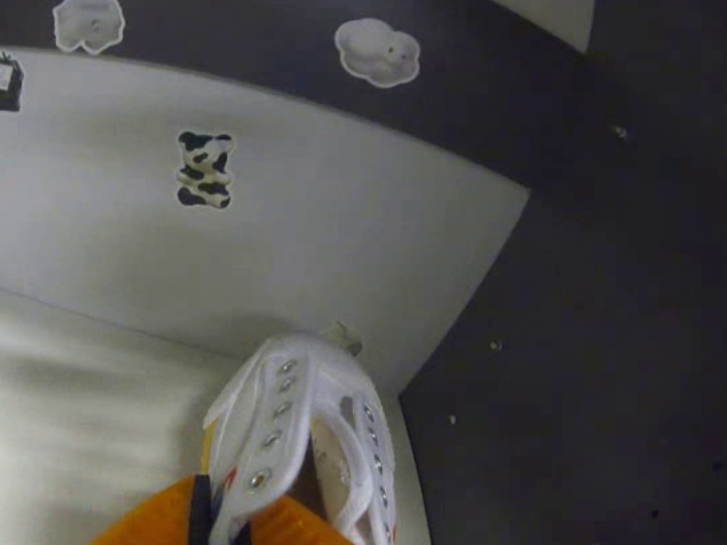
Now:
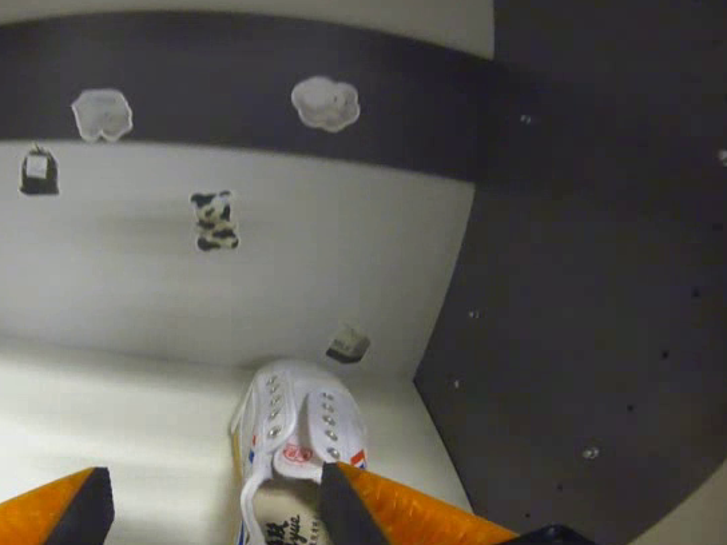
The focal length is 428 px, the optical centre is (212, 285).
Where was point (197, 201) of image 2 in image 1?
[186, 141]
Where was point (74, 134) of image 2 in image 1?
[50, 42]
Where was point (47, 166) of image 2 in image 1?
[11, 77]
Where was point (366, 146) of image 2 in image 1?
[415, 114]
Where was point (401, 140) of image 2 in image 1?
[458, 118]
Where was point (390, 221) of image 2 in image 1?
[420, 210]
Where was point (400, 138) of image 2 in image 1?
[457, 115]
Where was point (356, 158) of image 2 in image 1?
[398, 126]
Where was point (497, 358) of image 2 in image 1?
[509, 406]
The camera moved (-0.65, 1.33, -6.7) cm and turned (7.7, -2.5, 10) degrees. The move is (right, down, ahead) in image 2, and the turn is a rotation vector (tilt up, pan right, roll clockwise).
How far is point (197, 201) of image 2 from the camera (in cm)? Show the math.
In image 1: (186, 141)
Lens distortion: too large to triangulate
Estimated depth ~ 32.2 cm
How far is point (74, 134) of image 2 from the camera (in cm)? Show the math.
In image 1: (50, 42)
Lens distortion: too large to triangulate
Estimated depth ~ 30.4 cm
